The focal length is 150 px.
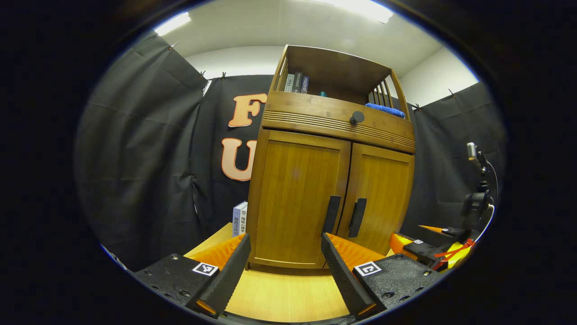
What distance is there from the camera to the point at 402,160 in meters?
0.382

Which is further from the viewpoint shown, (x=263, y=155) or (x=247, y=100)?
(x=247, y=100)

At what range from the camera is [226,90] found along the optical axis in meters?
0.996

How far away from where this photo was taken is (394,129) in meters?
0.391

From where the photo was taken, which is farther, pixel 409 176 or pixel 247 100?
pixel 247 100

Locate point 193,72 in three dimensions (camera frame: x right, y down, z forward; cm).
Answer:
(-76.0, -84.5, 74.3)

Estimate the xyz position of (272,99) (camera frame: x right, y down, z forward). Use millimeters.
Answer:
(-50, -238, 422)

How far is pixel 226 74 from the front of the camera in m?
1.022

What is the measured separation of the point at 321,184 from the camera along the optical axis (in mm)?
402

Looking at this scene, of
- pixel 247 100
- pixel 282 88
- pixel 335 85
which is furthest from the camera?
pixel 247 100

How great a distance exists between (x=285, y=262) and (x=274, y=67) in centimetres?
150.6

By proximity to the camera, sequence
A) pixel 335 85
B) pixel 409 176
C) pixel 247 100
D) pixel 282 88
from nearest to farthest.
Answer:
pixel 409 176 → pixel 282 88 → pixel 335 85 → pixel 247 100

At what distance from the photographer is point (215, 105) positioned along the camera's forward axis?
3.246 ft

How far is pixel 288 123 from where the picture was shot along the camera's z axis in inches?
16.09

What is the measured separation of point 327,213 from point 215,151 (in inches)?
36.86

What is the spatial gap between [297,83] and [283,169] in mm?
515

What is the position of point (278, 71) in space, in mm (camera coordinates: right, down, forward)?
(-36, -417, 456)

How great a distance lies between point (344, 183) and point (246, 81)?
1.164 metres

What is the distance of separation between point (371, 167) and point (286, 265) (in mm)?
485

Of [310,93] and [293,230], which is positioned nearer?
[293,230]

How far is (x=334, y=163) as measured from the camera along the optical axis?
15.88 inches

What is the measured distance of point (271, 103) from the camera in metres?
0.420

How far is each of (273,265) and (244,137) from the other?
0.883 meters
